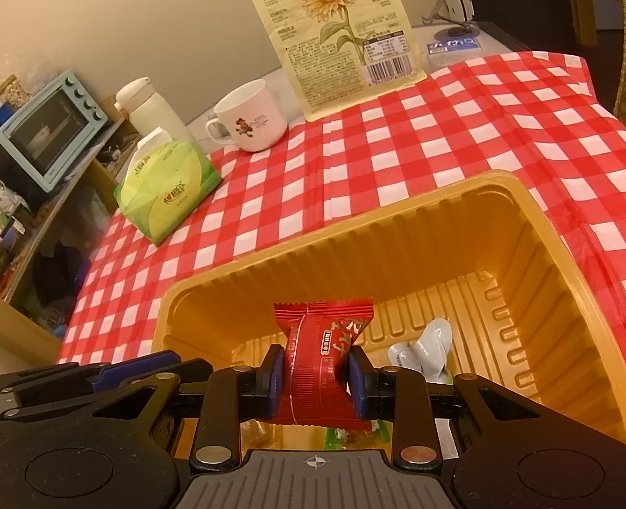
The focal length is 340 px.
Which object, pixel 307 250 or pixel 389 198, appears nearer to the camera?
pixel 307 250

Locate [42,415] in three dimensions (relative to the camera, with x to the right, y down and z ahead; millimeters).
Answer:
(-108, 62, 97)

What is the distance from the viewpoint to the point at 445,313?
0.228 meters

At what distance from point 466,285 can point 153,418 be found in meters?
0.222

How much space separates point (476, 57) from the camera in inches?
16.28

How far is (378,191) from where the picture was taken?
33.3 centimetres

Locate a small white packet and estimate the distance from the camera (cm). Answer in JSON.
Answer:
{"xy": [429, 344], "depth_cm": 19.0}

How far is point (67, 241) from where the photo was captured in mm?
1104

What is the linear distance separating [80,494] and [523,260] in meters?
0.224

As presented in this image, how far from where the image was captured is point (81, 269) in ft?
3.485

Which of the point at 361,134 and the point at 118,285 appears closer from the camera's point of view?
the point at 361,134

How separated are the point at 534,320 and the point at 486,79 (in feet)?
1.145

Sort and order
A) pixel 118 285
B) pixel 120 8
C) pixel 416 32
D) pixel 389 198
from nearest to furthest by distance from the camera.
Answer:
pixel 389 198
pixel 118 285
pixel 416 32
pixel 120 8

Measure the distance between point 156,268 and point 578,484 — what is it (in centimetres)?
45.7

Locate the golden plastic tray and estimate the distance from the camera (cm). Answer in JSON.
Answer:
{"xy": [564, 269], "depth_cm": 14.5}

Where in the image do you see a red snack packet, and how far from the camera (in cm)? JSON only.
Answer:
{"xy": [316, 358], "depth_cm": 12.7}

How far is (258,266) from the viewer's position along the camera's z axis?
24.2 cm

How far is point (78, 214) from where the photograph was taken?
3.649 ft

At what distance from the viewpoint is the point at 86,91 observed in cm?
103.8

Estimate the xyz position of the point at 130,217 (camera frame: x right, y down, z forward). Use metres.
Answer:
(-0.239, -0.050, 0.413)
